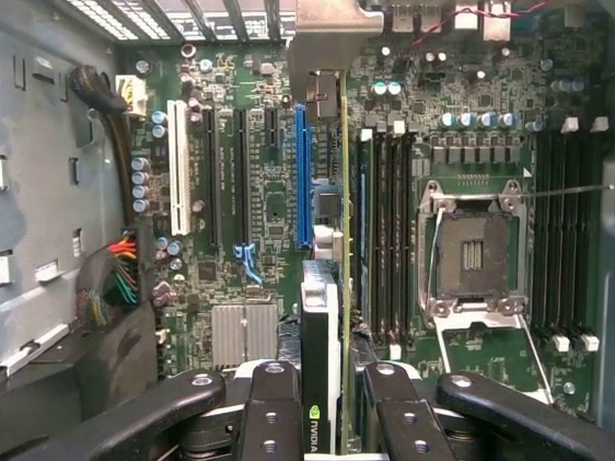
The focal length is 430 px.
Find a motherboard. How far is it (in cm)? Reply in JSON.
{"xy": [463, 122], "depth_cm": 28.2}
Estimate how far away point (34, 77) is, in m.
0.194
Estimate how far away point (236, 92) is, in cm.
28.6
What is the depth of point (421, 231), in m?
0.294
